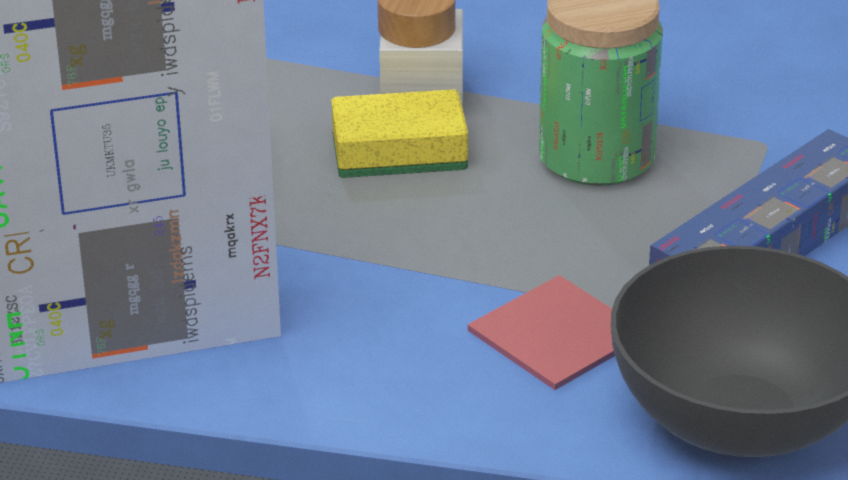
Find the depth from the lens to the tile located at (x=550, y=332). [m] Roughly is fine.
approx. 1.4 m
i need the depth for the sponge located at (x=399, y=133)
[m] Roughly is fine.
approx. 1.5 m
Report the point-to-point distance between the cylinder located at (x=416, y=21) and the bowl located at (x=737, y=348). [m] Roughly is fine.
approx. 0.3 m
